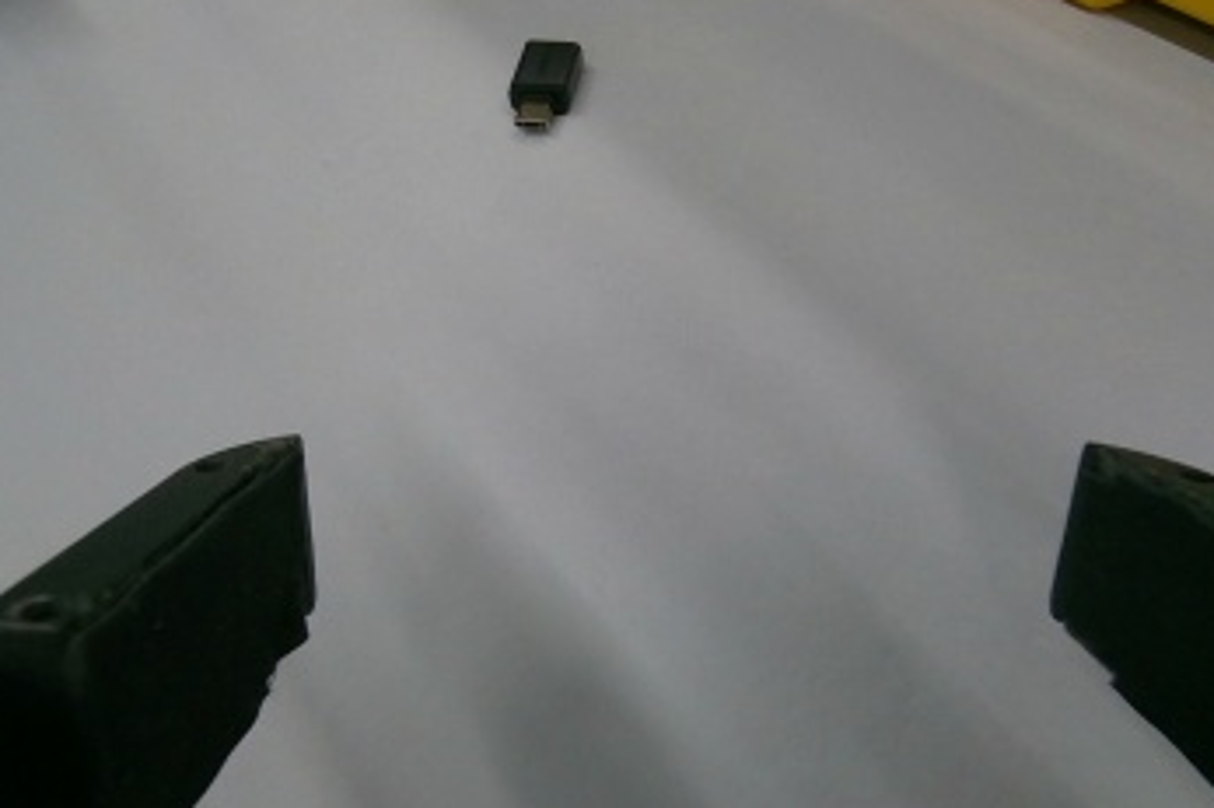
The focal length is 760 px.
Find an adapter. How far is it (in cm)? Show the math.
Position in the image: (544, 78)
Endpoints: (515, 77), (576, 92)
Size in the image = sqrt((576 - 515)**2 + (92 - 77)**2) = 63 px
Real size ~ 1.5 cm
Depth = focal length * real size / size in the image = 760 * 1.5 / 63 = 18.1 cm
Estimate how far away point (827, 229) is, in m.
0.16
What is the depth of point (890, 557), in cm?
12.8
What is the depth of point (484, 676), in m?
0.12
